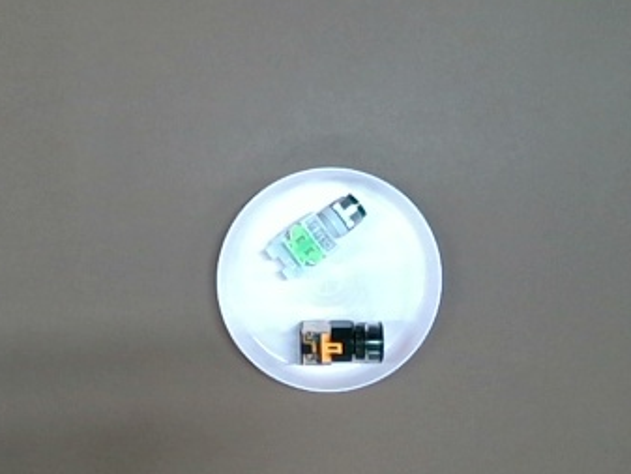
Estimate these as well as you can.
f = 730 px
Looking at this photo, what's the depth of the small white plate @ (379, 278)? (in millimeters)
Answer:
Looks like 608 mm.
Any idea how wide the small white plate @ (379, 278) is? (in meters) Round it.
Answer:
It's about 0.18 m across.
